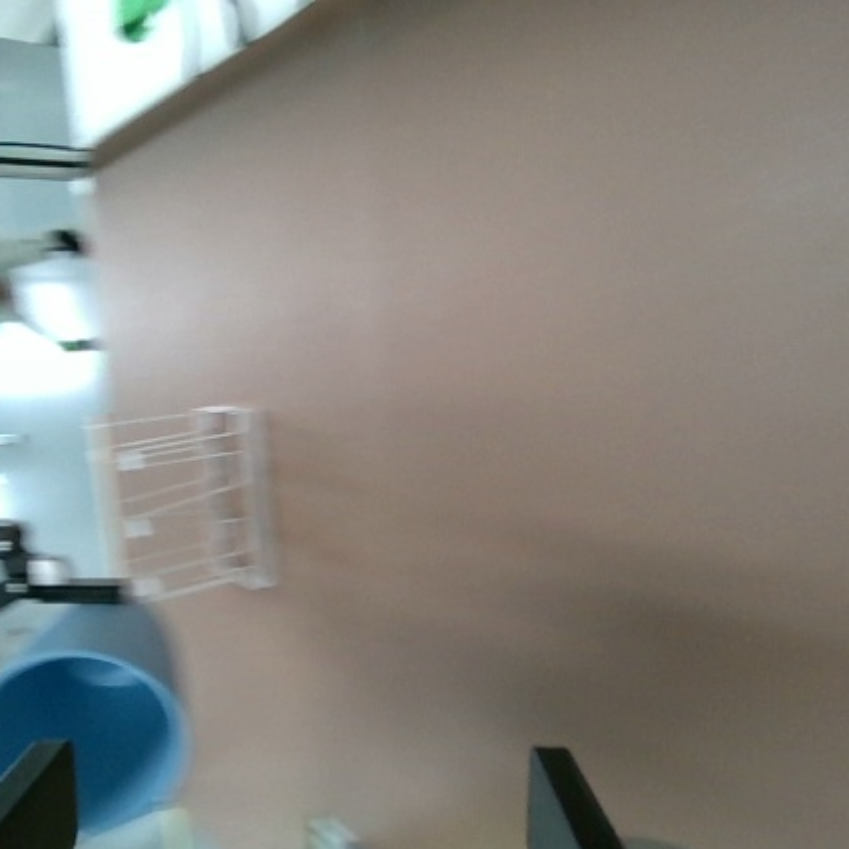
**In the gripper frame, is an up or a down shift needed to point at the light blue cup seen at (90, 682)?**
down

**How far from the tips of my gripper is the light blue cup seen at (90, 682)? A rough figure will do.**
0.18 m

